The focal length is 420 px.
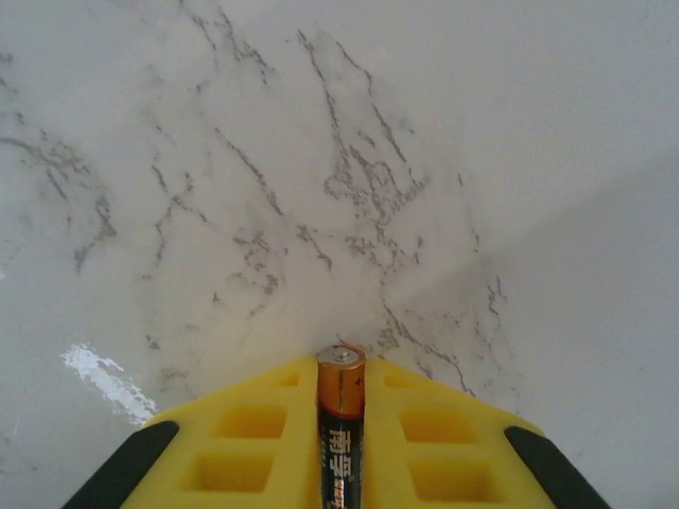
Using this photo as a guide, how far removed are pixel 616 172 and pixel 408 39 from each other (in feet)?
0.187

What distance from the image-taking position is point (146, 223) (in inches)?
3.09

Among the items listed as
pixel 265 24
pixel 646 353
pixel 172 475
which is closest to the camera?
pixel 172 475

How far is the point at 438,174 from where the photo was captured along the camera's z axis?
8.7 cm

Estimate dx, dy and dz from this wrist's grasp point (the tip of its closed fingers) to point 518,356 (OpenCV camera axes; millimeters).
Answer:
(44, -4, 7)

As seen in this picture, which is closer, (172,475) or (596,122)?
(172,475)

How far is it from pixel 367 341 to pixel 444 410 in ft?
0.088

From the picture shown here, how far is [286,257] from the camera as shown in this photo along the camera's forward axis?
0.085 meters

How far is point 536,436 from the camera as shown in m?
0.062

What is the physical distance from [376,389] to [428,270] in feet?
0.096

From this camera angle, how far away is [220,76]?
7.5 centimetres

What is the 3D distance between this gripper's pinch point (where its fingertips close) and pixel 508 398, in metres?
0.044

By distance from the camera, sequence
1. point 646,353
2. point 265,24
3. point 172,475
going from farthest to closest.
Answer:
point 646,353, point 265,24, point 172,475

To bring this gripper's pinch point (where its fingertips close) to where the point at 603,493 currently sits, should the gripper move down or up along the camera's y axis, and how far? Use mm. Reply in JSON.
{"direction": "down", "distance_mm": 41}

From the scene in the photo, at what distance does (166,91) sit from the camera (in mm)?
74

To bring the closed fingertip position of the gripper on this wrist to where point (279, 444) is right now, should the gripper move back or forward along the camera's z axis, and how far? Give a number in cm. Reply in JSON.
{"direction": "back", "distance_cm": 3.6}

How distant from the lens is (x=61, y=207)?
75 millimetres

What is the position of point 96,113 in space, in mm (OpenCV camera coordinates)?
(-43, -24, 72)

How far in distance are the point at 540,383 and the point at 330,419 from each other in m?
0.057

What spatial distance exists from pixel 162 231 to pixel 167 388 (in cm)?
3.4

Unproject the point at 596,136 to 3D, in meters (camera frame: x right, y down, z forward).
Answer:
(0.057, -0.026, 0.091)

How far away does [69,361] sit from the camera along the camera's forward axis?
0.082 meters

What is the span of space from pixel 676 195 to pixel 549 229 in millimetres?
34

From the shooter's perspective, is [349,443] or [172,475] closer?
[172,475]

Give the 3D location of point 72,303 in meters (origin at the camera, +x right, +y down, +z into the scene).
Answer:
(-0.051, 0.010, 0.080)

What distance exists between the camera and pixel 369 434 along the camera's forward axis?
0.063 metres

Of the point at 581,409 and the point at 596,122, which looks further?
the point at 581,409
